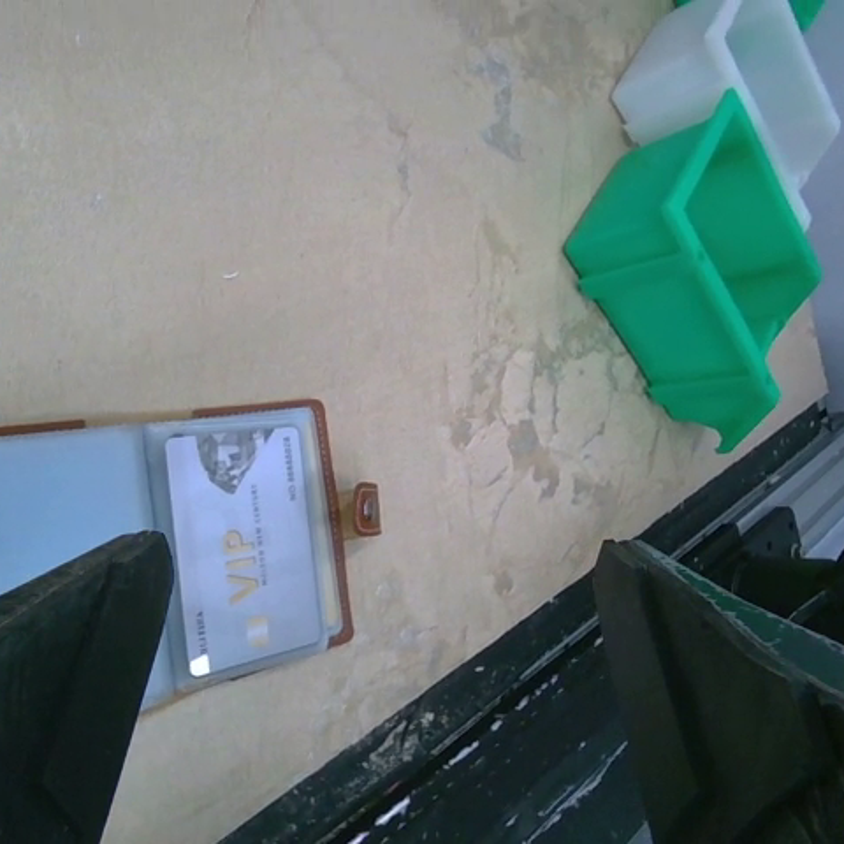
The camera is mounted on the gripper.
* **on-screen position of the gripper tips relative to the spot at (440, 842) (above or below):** Above
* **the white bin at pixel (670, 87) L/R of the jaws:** Right
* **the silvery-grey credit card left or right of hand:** Left
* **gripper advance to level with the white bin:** 38.1 cm
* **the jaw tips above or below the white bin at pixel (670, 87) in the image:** Below
